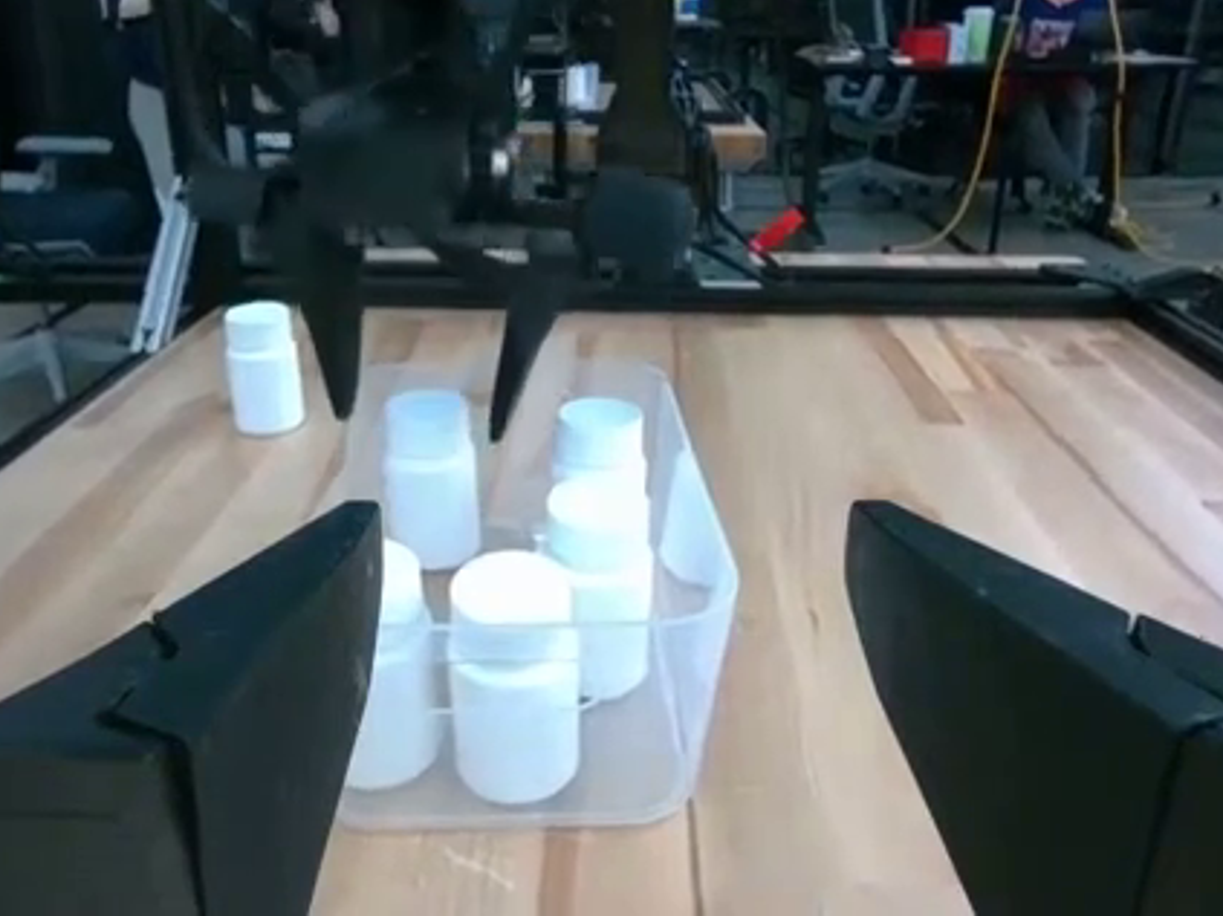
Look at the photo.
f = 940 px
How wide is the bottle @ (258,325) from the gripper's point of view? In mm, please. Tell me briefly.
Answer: 38 mm, roughly.
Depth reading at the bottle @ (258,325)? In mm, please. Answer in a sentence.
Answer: The depth is 523 mm.
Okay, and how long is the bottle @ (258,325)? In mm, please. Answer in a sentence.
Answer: My estimate is 76 mm.
